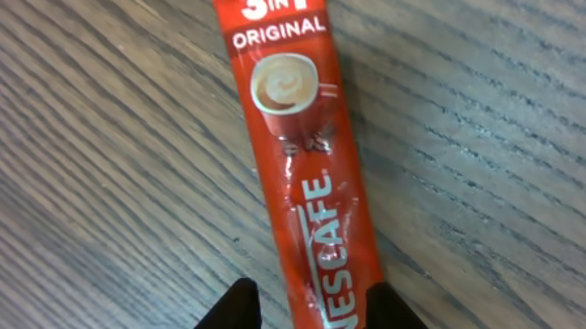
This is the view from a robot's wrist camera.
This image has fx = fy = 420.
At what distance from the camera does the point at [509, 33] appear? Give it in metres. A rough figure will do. Roughly 0.11 metres.
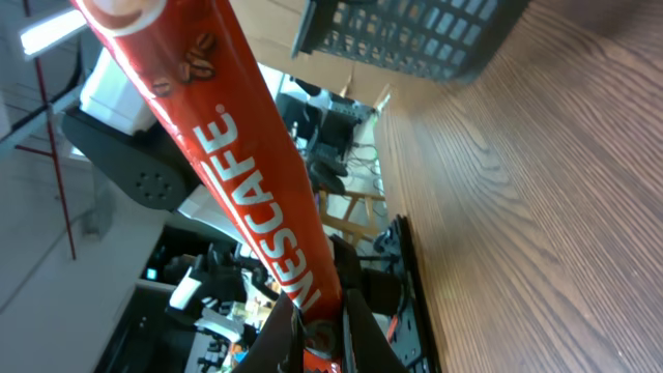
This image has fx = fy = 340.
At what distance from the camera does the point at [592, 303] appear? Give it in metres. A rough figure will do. Roughly 0.27 metres.
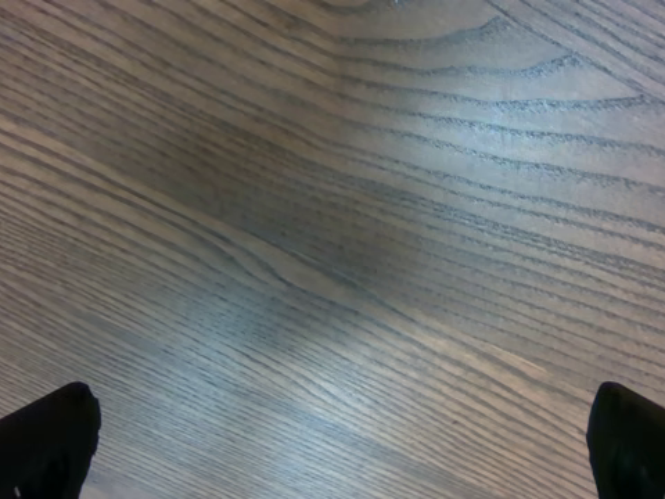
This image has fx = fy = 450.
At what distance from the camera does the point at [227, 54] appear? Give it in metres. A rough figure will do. Roughly 0.18 metres.
